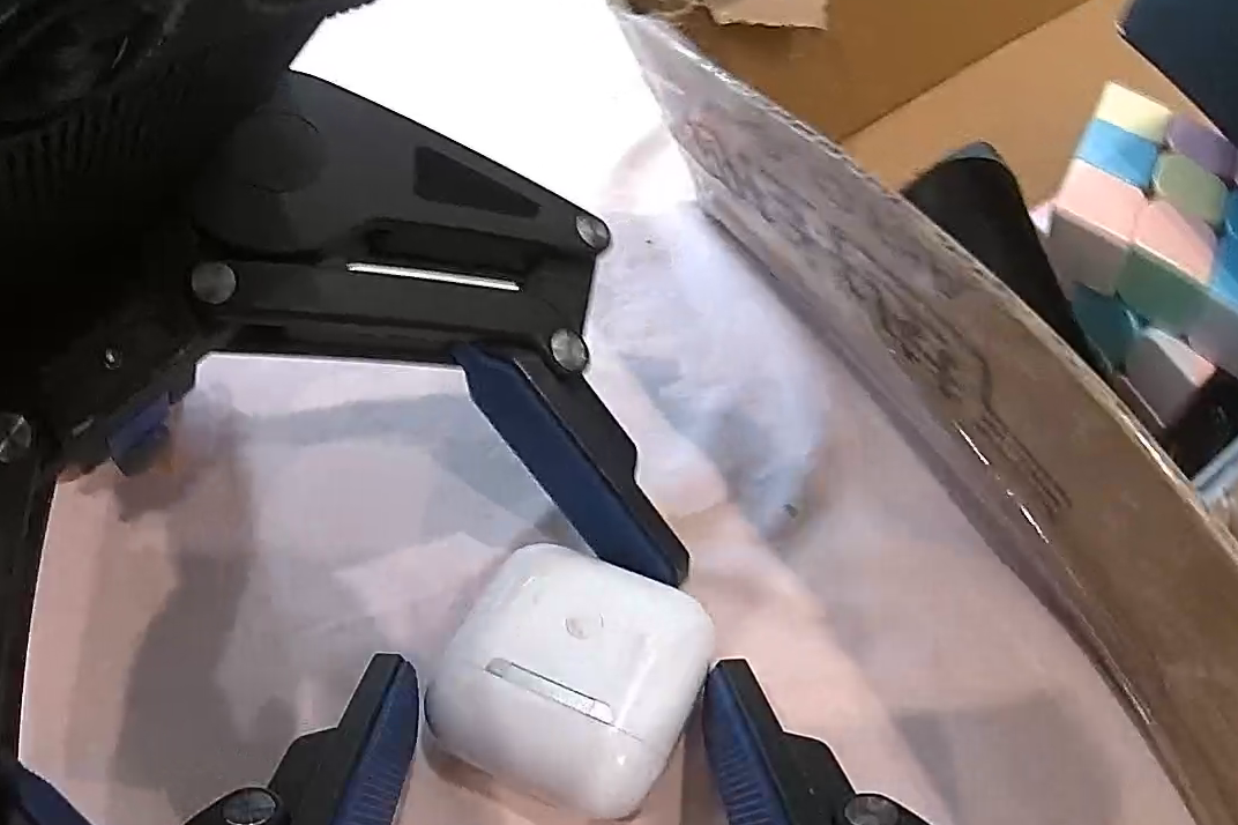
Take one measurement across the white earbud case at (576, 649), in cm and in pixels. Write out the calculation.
Actual span ≈ 4.5 cm
Edge pixels: (512, 786), (615, 567)
Span in the image = sqrt((615 - 512)^2 + (786 - 567)^2) = 242 px
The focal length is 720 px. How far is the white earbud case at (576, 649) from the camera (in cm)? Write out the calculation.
Depth = focal length * actual span / span in the image = 720 * 4.5 / 242 = 13.4 cm
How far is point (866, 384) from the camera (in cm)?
19.1
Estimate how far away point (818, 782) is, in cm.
8.8
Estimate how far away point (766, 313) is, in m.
0.211
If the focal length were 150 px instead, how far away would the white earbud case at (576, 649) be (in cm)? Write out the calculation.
Depth = focal length * actual span / span in the image = 150 * 4.5 / 242 = 2.8 cm
